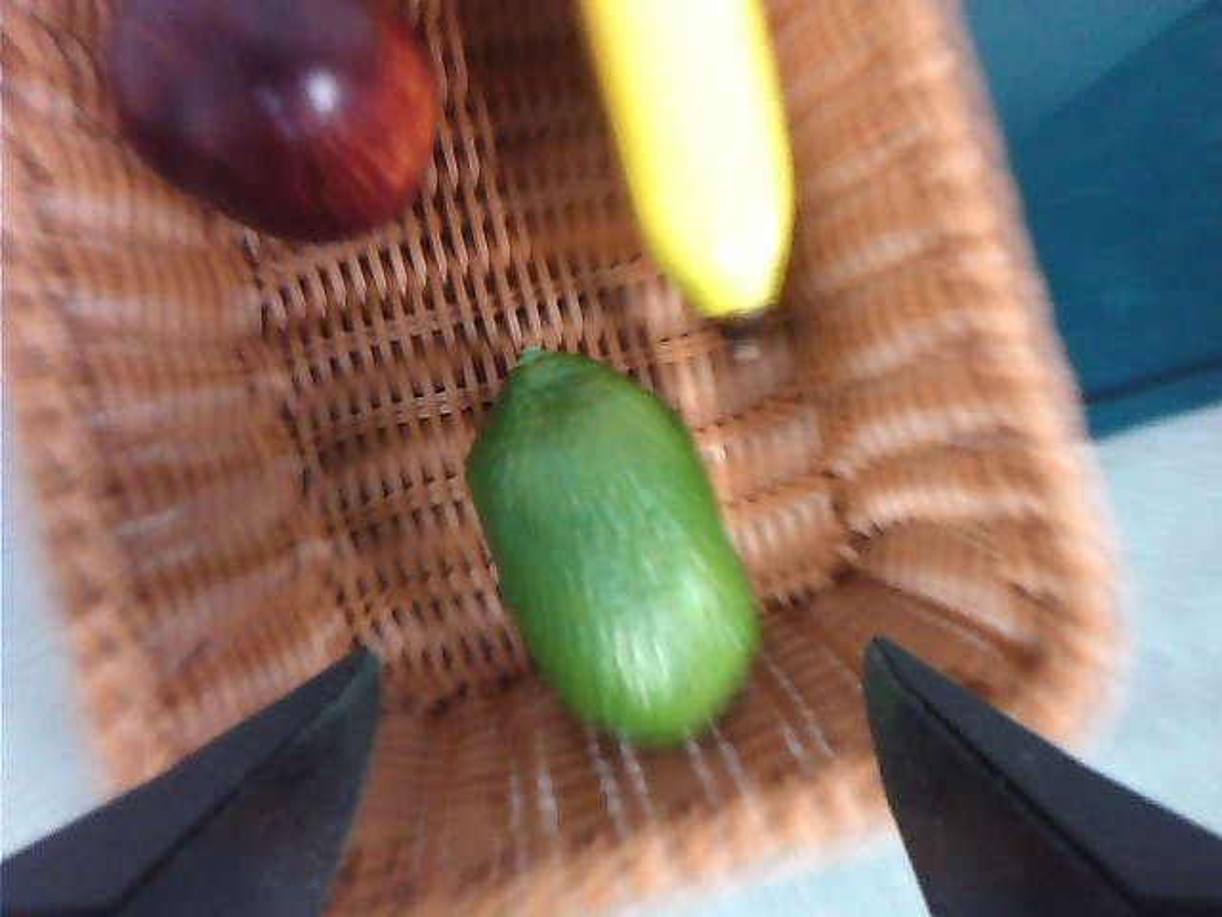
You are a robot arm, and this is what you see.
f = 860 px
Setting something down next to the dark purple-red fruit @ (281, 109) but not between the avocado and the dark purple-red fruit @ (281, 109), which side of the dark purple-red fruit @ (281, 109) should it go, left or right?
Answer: left
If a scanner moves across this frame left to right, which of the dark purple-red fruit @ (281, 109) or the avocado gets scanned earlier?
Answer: the dark purple-red fruit
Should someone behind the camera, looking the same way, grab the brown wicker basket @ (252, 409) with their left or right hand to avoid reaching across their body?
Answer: left
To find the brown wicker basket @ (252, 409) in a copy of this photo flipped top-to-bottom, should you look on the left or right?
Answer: left
